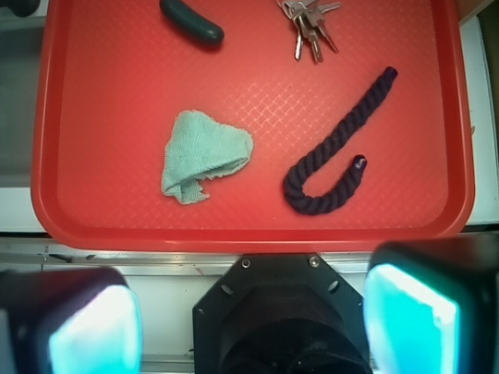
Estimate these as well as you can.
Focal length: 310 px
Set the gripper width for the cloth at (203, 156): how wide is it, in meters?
0.067 meters
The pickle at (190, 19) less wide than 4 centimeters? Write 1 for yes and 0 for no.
1
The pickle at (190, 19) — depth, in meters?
0.296 meters
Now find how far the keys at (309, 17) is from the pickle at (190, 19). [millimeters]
121 millimeters
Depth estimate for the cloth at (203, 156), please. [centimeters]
28.4 centimeters
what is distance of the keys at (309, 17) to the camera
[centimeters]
31.1 centimeters
